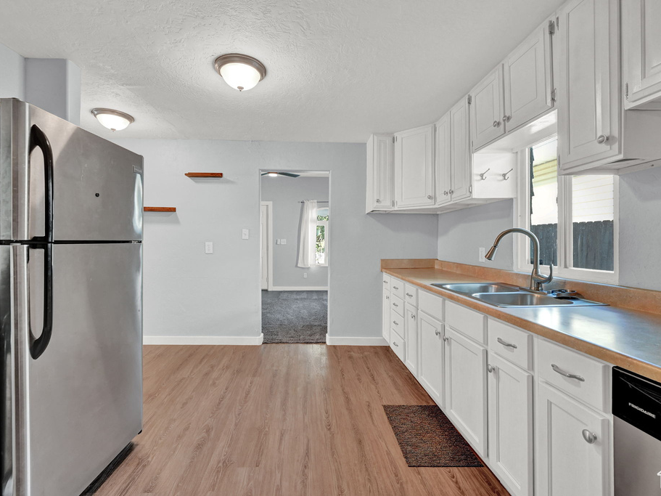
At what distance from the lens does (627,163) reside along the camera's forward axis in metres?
1.42

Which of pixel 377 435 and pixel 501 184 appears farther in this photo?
pixel 501 184

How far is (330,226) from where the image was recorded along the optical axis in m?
3.89

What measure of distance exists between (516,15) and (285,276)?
258 inches

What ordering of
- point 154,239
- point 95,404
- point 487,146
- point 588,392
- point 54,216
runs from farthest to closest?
point 154,239 > point 487,146 > point 95,404 > point 54,216 > point 588,392

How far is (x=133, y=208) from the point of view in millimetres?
1845

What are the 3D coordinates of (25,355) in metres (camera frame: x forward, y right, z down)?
(1.20, -1.11, 0.39)

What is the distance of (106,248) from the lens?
5.28ft

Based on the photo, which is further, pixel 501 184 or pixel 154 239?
pixel 154 239

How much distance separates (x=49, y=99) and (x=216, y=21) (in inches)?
49.2

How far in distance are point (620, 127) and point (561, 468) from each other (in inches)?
47.6

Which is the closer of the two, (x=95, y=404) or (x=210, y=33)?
(x=95, y=404)

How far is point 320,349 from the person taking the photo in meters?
3.74

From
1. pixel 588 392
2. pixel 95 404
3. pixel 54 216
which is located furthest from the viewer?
pixel 95 404

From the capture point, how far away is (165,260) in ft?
12.6

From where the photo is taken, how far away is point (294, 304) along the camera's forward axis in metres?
6.13

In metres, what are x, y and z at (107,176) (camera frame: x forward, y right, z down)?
(1.60, -1.07, -0.34)

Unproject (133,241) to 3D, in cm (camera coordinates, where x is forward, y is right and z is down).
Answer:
(185, -109, -4)

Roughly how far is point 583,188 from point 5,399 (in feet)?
9.35

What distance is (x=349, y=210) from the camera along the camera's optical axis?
3927 mm

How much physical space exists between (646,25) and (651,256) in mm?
926

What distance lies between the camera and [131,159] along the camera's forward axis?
1.81 metres

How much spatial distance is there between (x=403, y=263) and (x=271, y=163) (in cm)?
190
